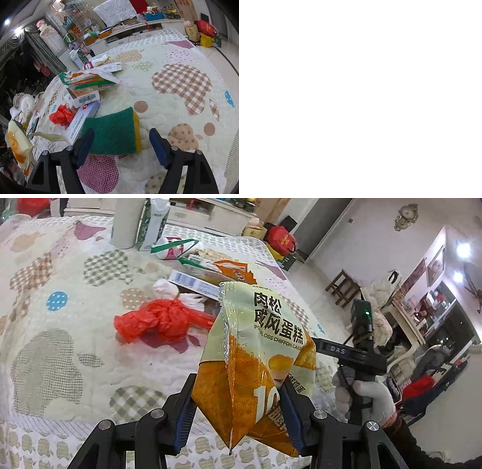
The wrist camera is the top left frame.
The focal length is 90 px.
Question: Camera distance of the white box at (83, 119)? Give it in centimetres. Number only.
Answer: 17.8

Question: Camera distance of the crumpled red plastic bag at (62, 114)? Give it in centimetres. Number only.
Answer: 22.0

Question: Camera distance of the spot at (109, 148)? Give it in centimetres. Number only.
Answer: 12.6

